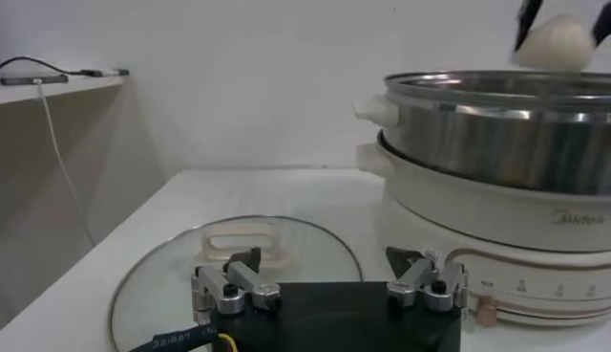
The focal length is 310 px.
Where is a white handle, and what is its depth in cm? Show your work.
Location: (374, 109)
Edge pixels: (353, 111), (398, 111)
Size in pixels = 398 - 353 = 45 px
Physical size ≈ 4.7 cm
Distance = focal length · physical size / size in pixels = 310 · 4.7 / 45 = 32.4 cm
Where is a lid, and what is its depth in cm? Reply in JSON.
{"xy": [306, 254], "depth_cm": 42.0}
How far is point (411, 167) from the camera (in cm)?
31.6
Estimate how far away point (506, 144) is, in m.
0.248
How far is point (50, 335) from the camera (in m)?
0.312
